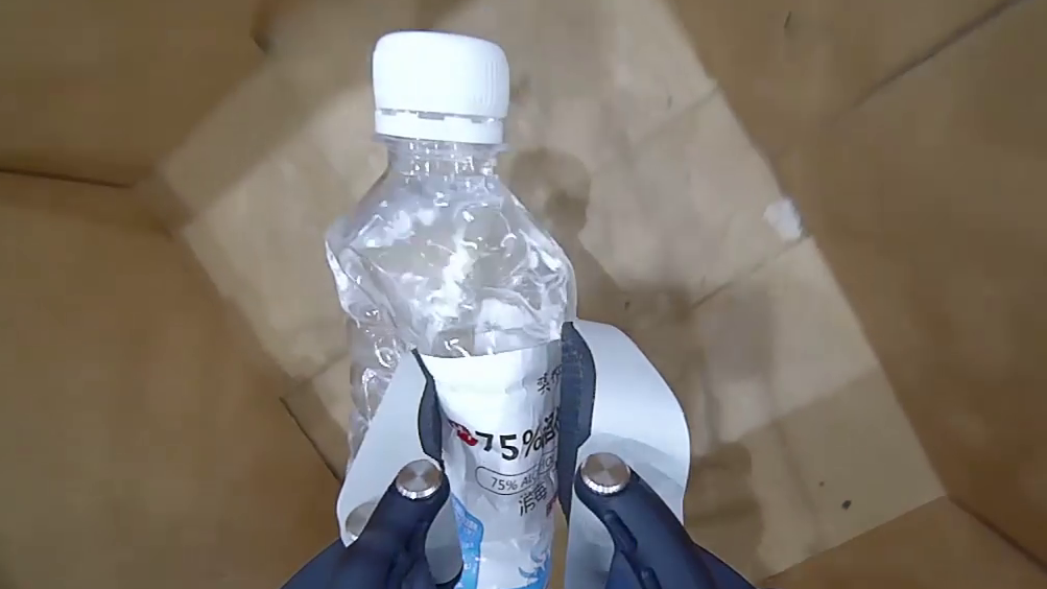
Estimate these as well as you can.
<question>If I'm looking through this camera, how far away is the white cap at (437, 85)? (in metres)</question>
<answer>Somewhere near 0.098 metres.</answer>
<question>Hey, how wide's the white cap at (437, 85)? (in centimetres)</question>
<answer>I'd estimate 2.7 centimetres.</answer>
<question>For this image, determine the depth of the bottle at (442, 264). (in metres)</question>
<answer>It's 0.106 metres away.</answer>
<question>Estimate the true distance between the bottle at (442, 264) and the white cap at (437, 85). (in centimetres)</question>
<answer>Close to 3.5 centimetres.</answer>
